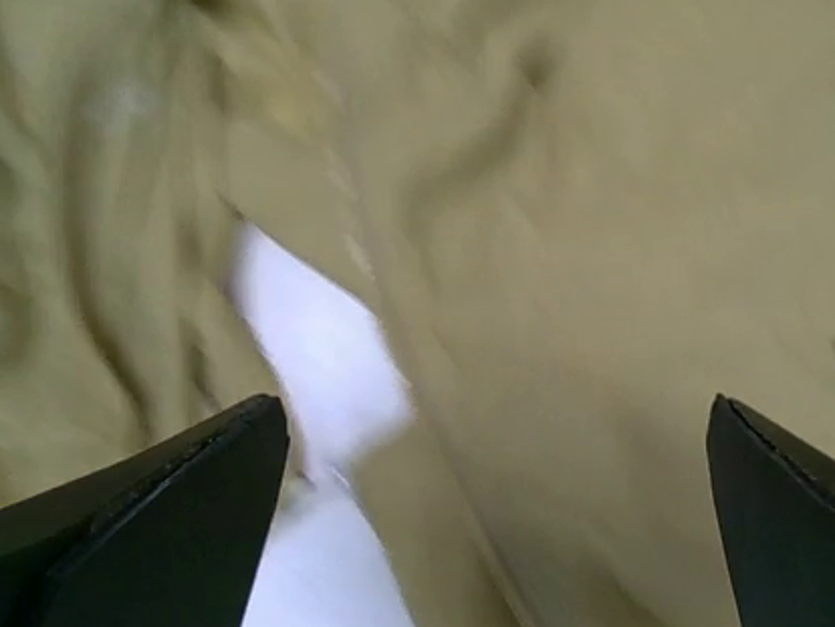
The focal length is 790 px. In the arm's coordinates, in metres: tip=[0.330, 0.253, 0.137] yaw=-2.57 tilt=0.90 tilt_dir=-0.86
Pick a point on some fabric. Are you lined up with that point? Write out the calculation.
Fabric: pixel (656, 119)
Going straight down, the gripper lands at: (571, 377)
Error right in the image ~ 0.027 m
Error up in the image ~ 0.083 m
Image right, in the arm's axes = (cos(yaw), sin(yaw)) = (cos(-2.57), sin(-2.57)) = (-0.841, -0.541)
Image up, in the arm's axes = (-sin(yaw), cos(yaw)) = (0.541, -0.841)
Move = error right * image right + error up * image up = 0.027 * (-0.841, -0.541) + 0.083 * (0.541, -0.841) = (0.022, -0.084) m
Target = tip + move = (0.330, 0.253) + (0.022, -0.084) = (0.352, 0.169) m
Length of the move = sqrt(0.022**2 + (-0.084)**2) = 0.087 m
Lined up (within 0.02 m)? 0.087 >= 0.02, so no
